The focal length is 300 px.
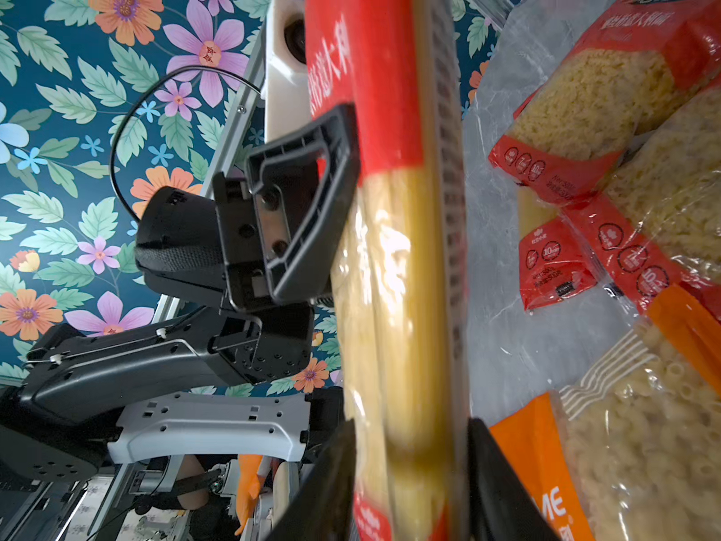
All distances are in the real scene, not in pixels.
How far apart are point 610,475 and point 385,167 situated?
247 mm

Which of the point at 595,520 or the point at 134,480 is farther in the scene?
the point at 134,480

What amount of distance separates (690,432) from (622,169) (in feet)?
0.616

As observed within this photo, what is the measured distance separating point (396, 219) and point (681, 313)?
0.230 m

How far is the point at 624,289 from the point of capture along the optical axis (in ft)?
0.696

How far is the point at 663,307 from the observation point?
7.03 inches

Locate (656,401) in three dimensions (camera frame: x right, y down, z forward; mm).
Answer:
(187, 78, 167)

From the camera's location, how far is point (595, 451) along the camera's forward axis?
194 mm

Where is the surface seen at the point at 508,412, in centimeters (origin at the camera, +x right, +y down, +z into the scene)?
(15.8, 14.1, 30.4)

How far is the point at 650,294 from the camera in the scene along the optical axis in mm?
193

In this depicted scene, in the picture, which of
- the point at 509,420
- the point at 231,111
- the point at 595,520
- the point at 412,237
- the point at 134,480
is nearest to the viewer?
the point at 412,237

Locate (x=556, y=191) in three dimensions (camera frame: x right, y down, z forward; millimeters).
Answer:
(183, -69, 257)

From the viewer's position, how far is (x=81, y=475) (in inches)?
13.22

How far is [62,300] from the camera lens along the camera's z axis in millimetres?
628

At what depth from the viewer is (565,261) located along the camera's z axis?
0.267 metres

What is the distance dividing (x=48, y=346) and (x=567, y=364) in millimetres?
463

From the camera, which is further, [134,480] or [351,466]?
[134,480]

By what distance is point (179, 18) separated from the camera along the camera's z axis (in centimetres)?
54.0

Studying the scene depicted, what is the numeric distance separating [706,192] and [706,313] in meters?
0.078

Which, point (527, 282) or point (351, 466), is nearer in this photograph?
point (351, 466)

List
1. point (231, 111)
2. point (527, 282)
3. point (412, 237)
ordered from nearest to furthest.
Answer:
point (412, 237), point (527, 282), point (231, 111)

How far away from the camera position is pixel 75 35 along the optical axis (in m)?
0.527

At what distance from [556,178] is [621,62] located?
11.5 cm
